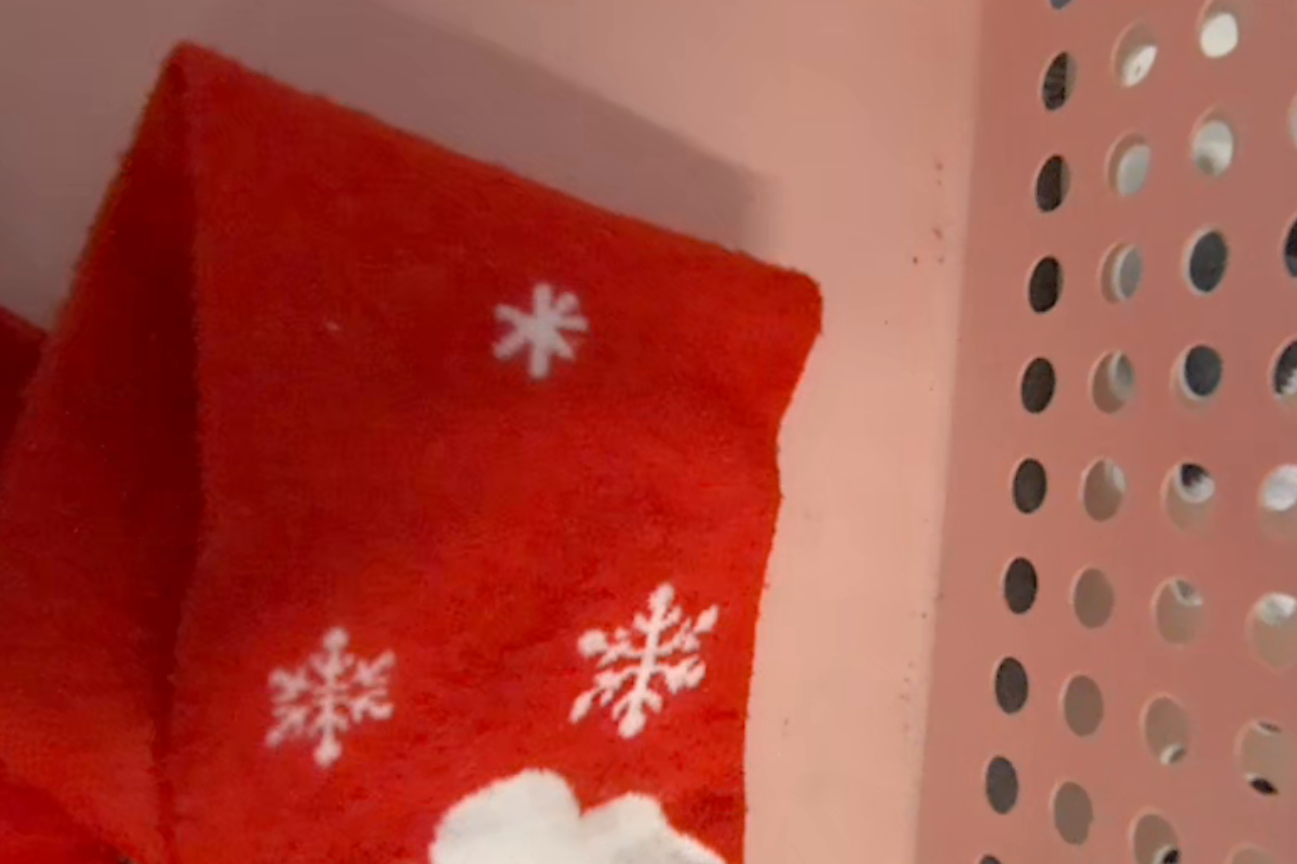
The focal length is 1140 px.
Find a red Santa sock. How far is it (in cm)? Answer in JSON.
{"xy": [452, 661], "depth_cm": 14.2}
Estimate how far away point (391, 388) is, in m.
0.13
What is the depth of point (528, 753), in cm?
15.0
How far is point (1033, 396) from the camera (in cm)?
18.2
